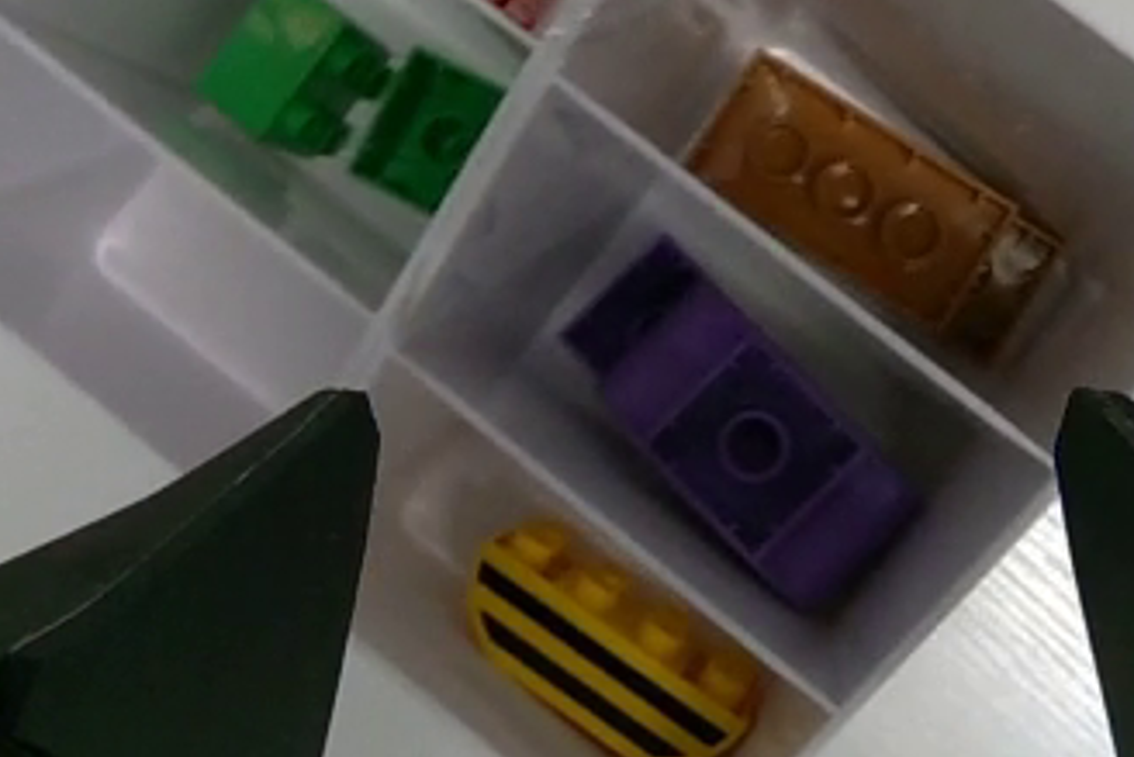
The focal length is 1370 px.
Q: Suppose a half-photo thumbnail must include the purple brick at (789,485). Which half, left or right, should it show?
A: right
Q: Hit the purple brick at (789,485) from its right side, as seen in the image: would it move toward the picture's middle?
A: yes
